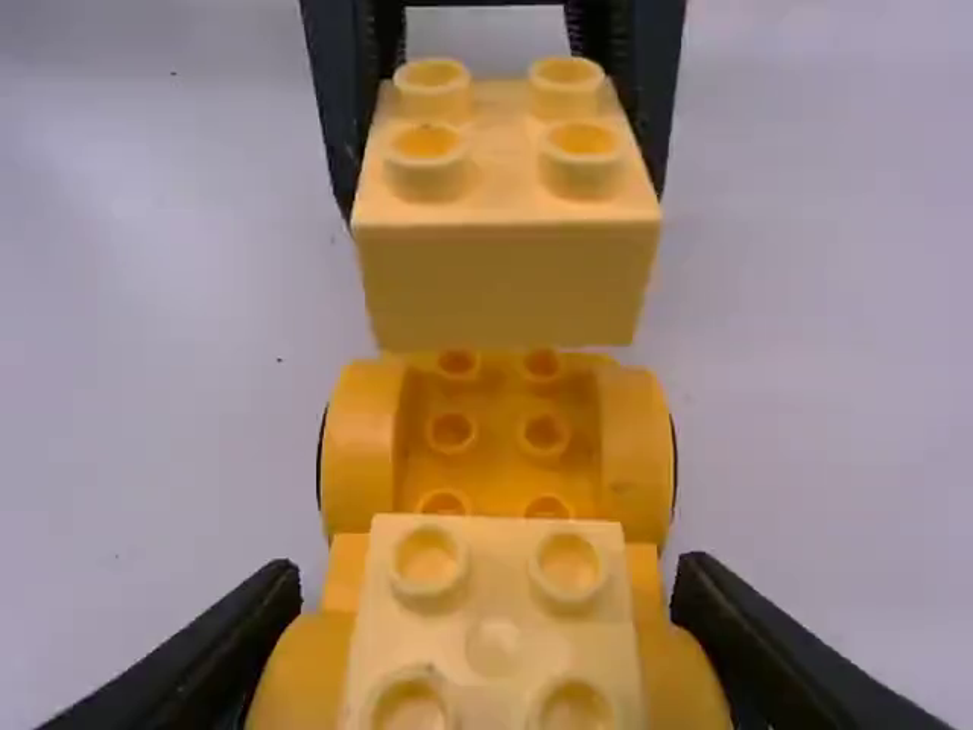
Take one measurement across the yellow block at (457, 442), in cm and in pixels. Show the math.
Physical size: about 5.4 cm
Endpoints: (324, 438), (670, 449)
Apparent size = sqrt((670 - 324)^2 + (449 - 438)^2) = 346 px
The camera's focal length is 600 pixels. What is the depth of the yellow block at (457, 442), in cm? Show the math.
Distance from the camera = focal length * physical size / apparent size = 600 * 5.4 / 346 = 9.4 cm
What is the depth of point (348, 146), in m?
0.075
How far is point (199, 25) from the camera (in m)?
0.293
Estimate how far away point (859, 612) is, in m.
0.108
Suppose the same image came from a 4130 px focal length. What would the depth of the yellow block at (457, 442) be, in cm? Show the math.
Distance from the camera = focal length * physical size / apparent size = 4130 * 5.4 / 346 = 64.5 cm
